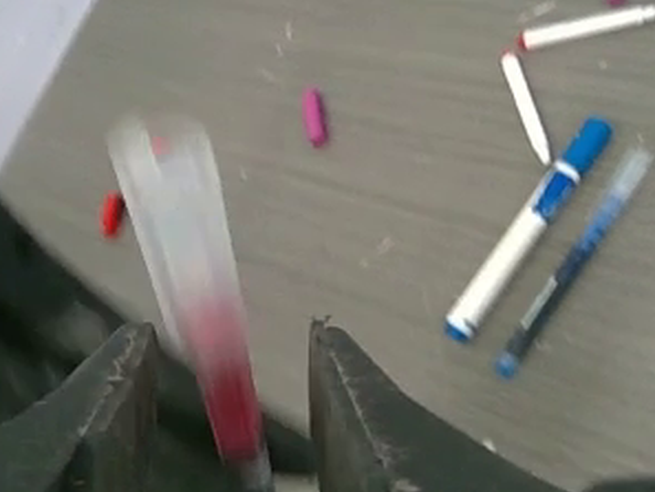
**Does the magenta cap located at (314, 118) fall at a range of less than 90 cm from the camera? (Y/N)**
Y

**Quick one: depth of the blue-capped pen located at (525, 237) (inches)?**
The camera sees the blue-capped pen located at (525, 237) at a depth of 19.0 in.

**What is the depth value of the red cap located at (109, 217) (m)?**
The z-distance from the camera to the red cap located at (109, 217) is 0.647 m.

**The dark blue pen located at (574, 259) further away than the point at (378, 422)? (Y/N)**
Y

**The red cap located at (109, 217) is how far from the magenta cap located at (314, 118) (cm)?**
The magenta cap located at (314, 118) and the red cap located at (109, 217) sit about 17.9 cm from each other.

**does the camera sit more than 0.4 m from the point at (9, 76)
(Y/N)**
Y

